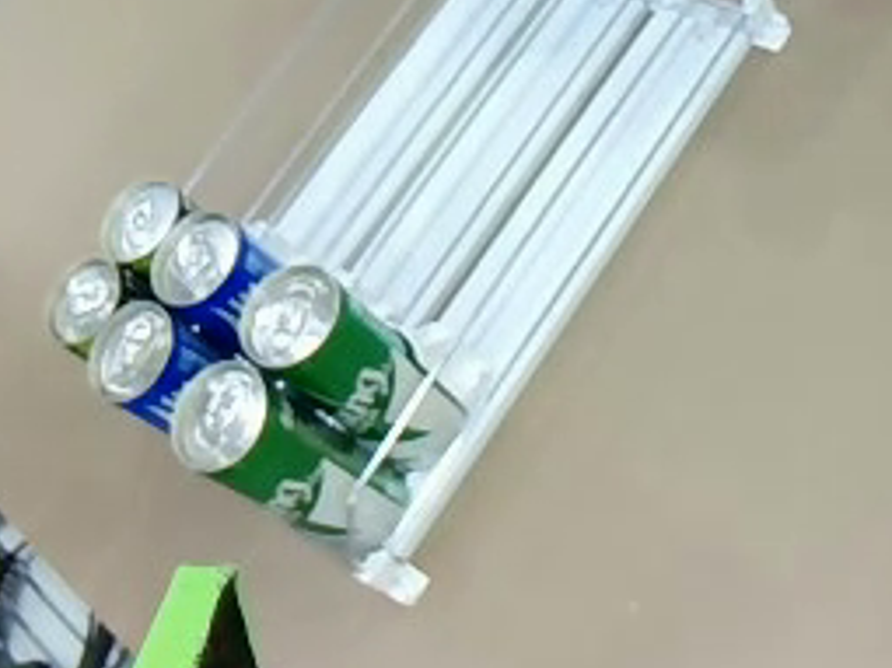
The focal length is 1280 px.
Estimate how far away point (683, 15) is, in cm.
73.9
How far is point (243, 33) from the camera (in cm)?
88.7
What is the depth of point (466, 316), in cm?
68.3
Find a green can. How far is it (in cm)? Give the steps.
Location: (302, 327)
Endpoints: (316, 406), (385, 327)
Apparent span = √((385 - 316)² + (406 - 327)²) = 105 px
Real span ≈ 4.8 cm
Distance from the camera = focal length × real span / apparent span = 1280 × 4.8 / 105 = 58.5 cm
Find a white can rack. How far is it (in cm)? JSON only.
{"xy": [498, 85], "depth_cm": 76.5}
